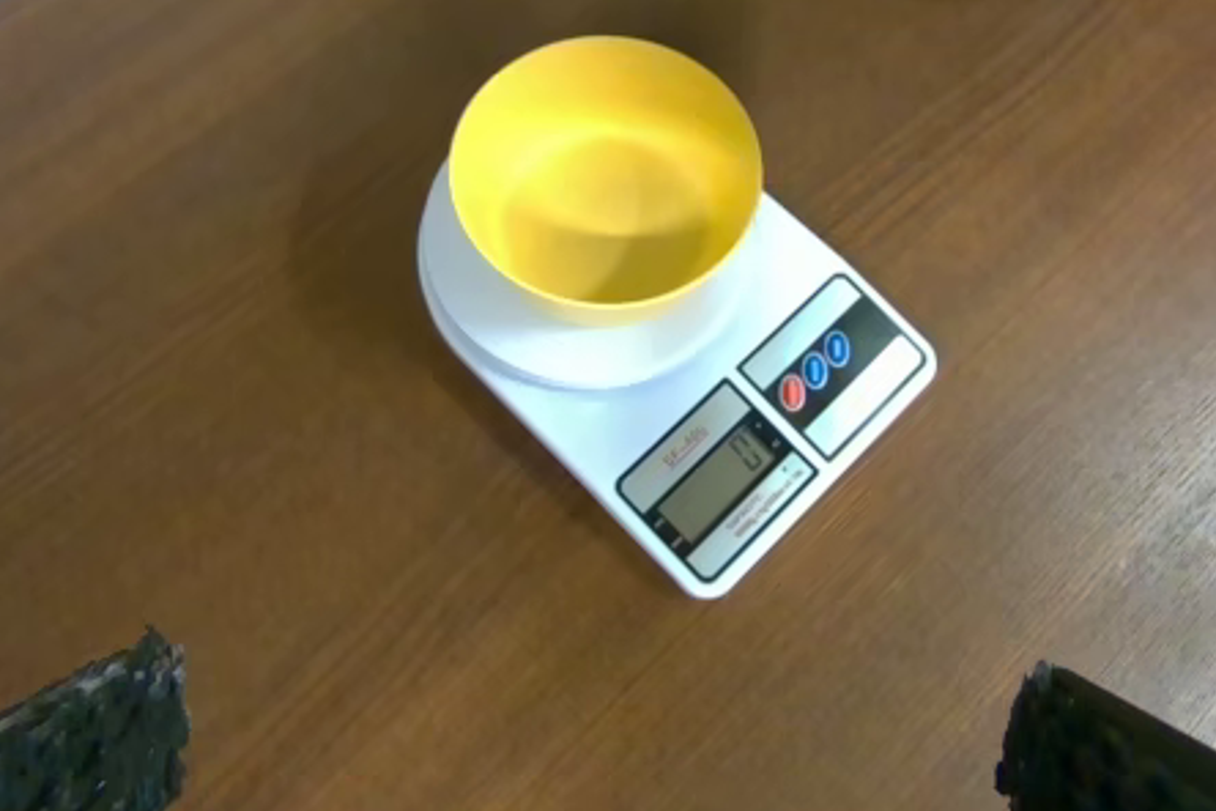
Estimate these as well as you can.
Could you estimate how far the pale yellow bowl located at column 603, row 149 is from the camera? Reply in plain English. In camera coordinates, the pale yellow bowl located at column 603, row 149 has a depth of 39.2 centimeters.
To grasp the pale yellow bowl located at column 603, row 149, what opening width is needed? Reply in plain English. The physical width of the pale yellow bowl located at column 603, row 149 comes out to 11.5 centimeters.
